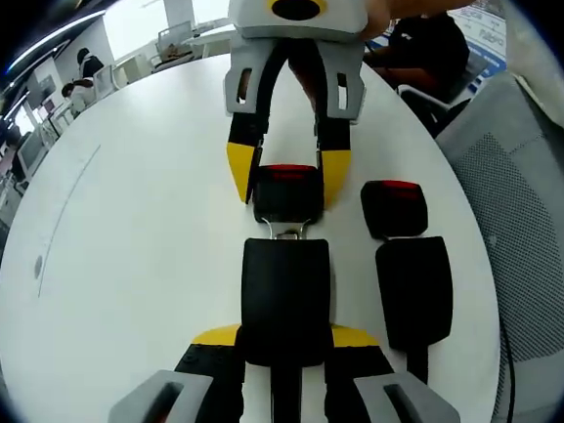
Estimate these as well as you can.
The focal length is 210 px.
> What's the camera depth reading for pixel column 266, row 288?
4.0 inches
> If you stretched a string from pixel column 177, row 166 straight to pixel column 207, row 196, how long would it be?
2.6 inches
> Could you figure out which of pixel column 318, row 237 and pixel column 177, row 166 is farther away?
Pixel column 177, row 166
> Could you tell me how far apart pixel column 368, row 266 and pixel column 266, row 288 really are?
3.4 inches
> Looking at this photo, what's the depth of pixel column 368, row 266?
5.7 inches
